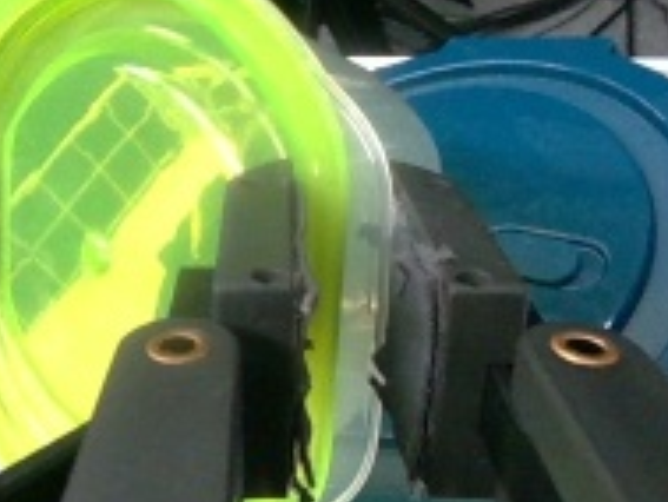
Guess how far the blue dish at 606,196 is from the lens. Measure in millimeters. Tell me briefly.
The camera is 183 mm from the blue dish at 606,196.
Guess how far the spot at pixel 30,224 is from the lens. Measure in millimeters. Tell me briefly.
The camera is 152 mm from the spot at pixel 30,224.
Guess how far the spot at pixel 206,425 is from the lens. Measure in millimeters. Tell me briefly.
The camera is 60 mm from the spot at pixel 206,425.
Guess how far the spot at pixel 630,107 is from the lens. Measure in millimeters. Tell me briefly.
The camera is 195 mm from the spot at pixel 630,107.
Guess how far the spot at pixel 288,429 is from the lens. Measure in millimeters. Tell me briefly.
The camera is 79 mm from the spot at pixel 288,429.
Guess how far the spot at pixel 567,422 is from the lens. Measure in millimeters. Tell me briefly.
The camera is 63 mm from the spot at pixel 567,422.
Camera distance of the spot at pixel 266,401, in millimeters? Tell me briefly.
I'd say 78 mm.
